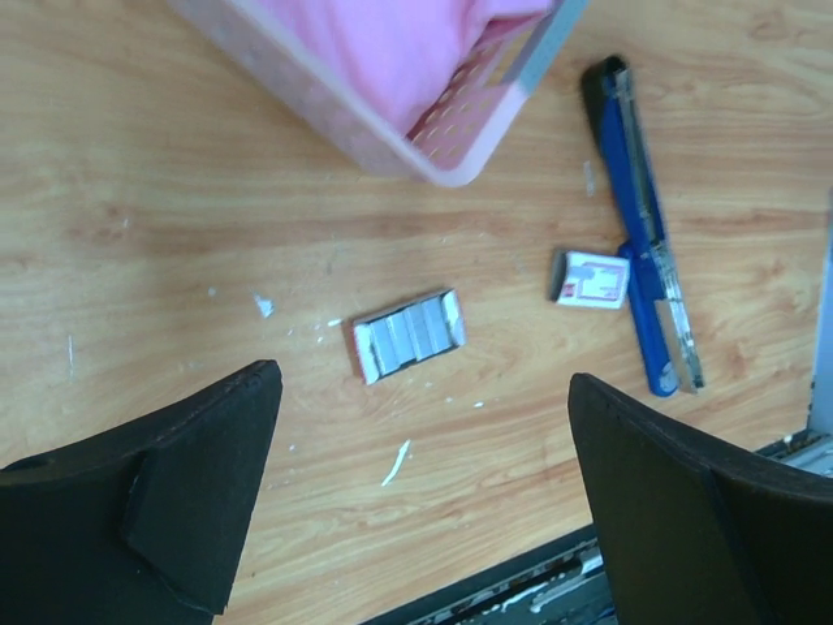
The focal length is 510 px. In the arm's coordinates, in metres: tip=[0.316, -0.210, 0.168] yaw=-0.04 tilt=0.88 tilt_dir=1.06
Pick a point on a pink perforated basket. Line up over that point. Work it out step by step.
Pink perforated basket: at (458, 133)
Going straight down, the gripper lands at: (289, 318)
Gap right in the image ~ 0.066 m
Gap up in the image ~ 0.097 m
Image right, in the arm's axes = (cos(yaw), sin(yaw)) = (cos(-0.04), sin(-0.04)) = (0.999, -0.040)
Image up, in the arm's axes = (-sin(yaw), cos(yaw)) = (0.040, 0.999)
Move = gap right * image right + gap up * image up = 0.066 * (0.999, -0.040) + 0.097 * (0.040, 0.999) = (0.070, 0.094) m
Goal = tip + move = (0.316, -0.210) + (0.070, 0.094) = (0.386, -0.116) m
Distance to move = sqrt(0.070**2 + 0.094**2) = 0.117 m
Lined up before moving (within 0.02 m)? 0.117 >= 0.02, so no
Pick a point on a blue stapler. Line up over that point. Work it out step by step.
Blue stapler: at (657, 306)
Going straight down, the gripper lands at: (289, 318)
Gap right in the image ~ 0.295 m
Gap up in the image ~ 0.001 m
Image right, in the arm's axes = (cos(yaw), sin(yaw)) = (cos(-0.04), sin(-0.04)) = (0.999, -0.040)
Image up, in the arm's axes = (-sin(yaw), cos(yaw)) = (0.040, 0.999)
Move = gap right * image right + gap up * image up = 0.295 * (0.999, -0.040) + 0.001 * (0.040, 0.999) = (0.295, -0.011) m
Goal = tip + move = (0.316, -0.210) + (0.295, -0.011) = (0.611, -0.221) m
Distance to move = sqrt(0.295**2 + (-0.011)**2) = 0.295 m
Lined up before moving (within 0.02 m)? 0.295 >= 0.02, so no
